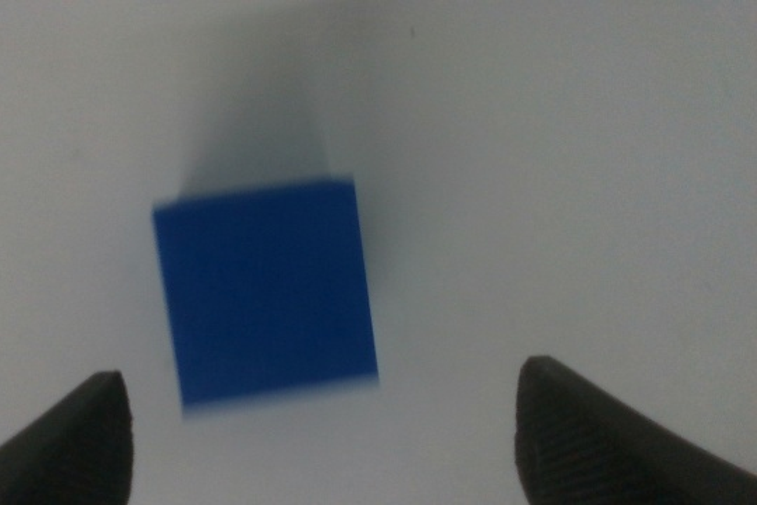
(1) Camera view: the blue cube left or right of the gripper?
Solution: left
(2) In the robot's wrist image, does the tool tip move up or down to aim at the blue cube?
Solution: up
(3) How far away along the pointing direction is the blue cube from the gripper fingertips (cm)?
Solution: 5.4
